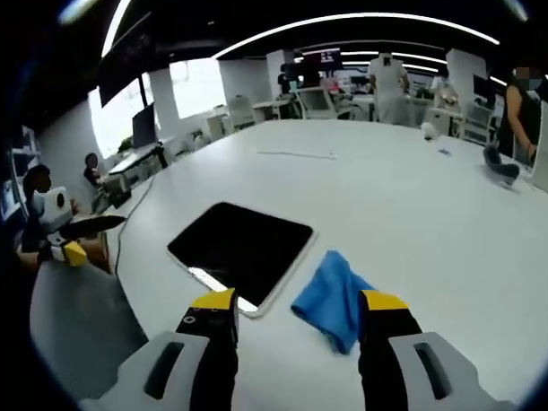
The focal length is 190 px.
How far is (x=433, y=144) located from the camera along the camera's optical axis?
544 mm

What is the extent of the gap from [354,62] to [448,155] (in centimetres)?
555.8

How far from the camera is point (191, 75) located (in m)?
4.015

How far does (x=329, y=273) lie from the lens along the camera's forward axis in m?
0.192

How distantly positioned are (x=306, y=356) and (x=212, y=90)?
5.931 meters

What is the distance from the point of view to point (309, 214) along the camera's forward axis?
32.0 centimetres

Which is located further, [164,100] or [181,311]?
[164,100]

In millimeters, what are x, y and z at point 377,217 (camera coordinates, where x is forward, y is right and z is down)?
(279, 169, 20)

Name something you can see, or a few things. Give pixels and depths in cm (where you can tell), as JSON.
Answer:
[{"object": "mirror", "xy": [240, 249]}, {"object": "cloth", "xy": [332, 298], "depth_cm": 16.5}]

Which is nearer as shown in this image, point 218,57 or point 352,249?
point 352,249

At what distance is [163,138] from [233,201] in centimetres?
495.5

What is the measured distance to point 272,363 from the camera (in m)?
0.137

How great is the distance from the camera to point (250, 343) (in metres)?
0.159

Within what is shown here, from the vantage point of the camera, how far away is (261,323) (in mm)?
178

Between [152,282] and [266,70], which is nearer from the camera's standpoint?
[152,282]

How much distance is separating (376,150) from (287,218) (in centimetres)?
41.4

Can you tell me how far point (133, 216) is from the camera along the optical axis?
1.498 feet

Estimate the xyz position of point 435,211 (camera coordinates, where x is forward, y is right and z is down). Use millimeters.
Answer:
(253, 292, 10)
